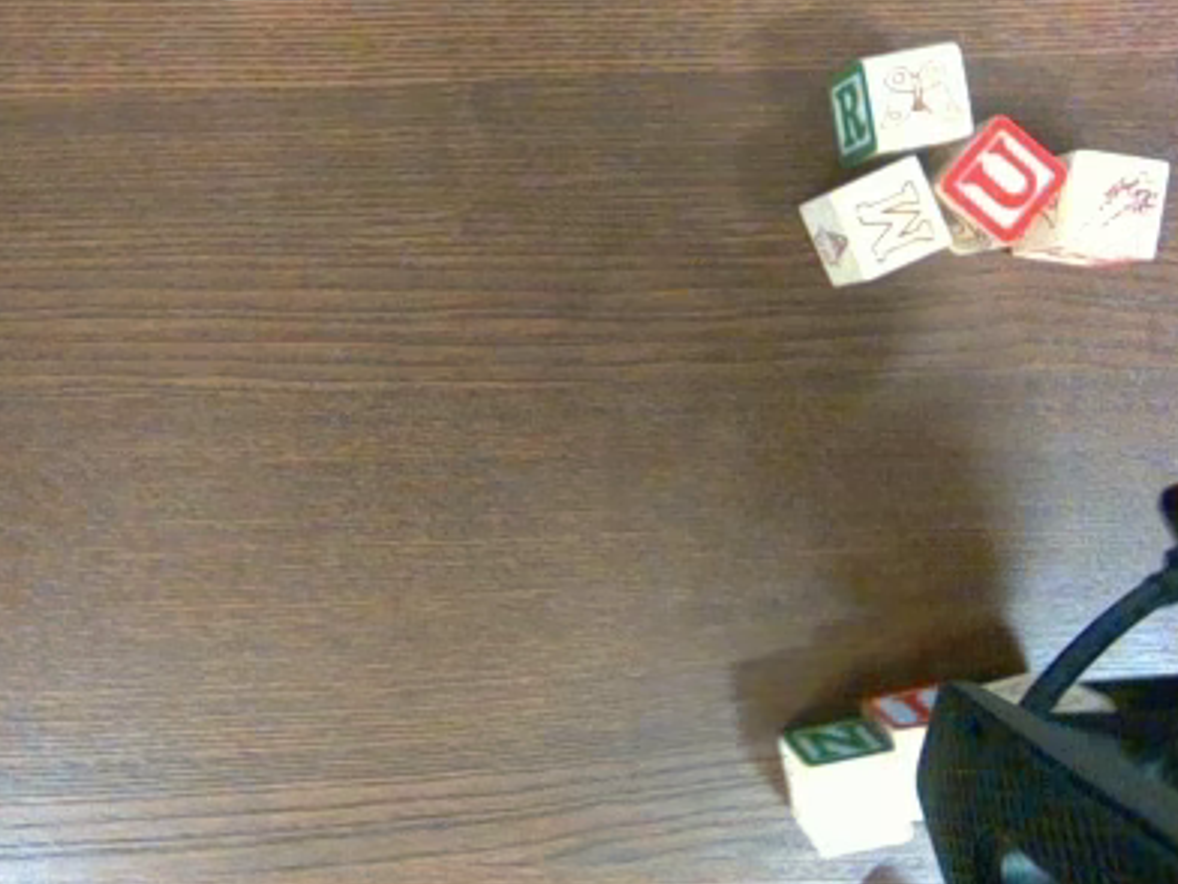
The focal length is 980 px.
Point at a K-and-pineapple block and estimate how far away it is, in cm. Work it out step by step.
Location: (872, 221)
Endpoints: (857, 181), (895, 270)
Size in the image = sqrt((895 - 857)^2 + (270 - 181)^2) = 97 px
Actual size: about 3.0 cm
Depth = focal length * actual size / size in the image = 980 * 3.0 / 97 = 30.3 cm
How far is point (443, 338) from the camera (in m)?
0.337
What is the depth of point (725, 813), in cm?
34.3
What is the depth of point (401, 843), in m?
0.344
